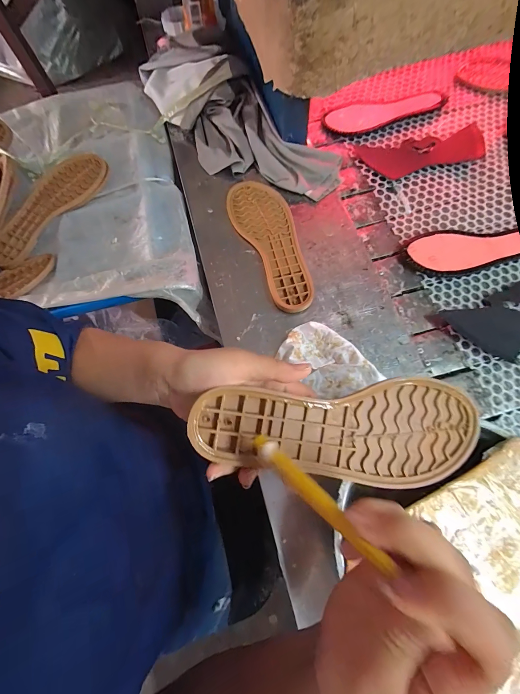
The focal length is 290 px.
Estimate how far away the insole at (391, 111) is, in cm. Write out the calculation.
Opposite edges: (322, 122), (445, 101)
Actual size ≈ 23.4 cm
Size in the image = √((445 - 322)² + (122 - 101)²) = 125 px
Distance from the camera = focal length · actual size / size in the image = 290 · 23.4 / 125 = 54.3 cm
